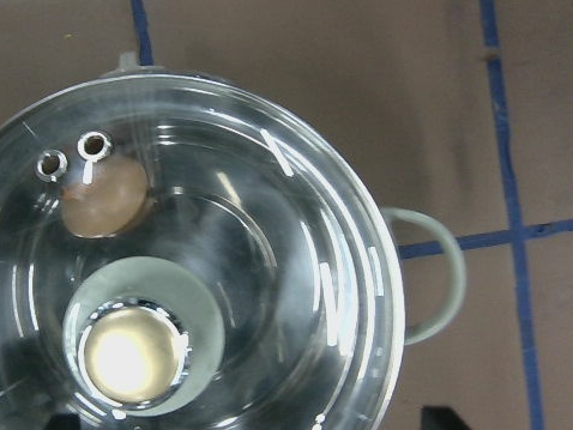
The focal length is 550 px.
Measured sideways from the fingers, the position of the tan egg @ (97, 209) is 7.7 centimetres to the left.
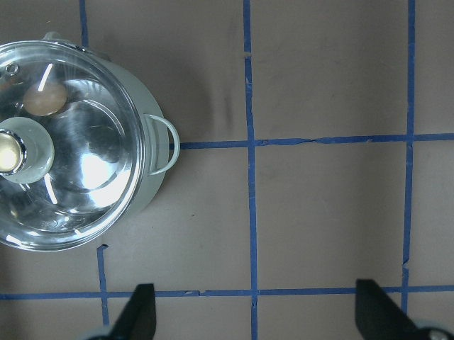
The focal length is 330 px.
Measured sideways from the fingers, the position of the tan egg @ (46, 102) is 25.2 centimetres to the left.
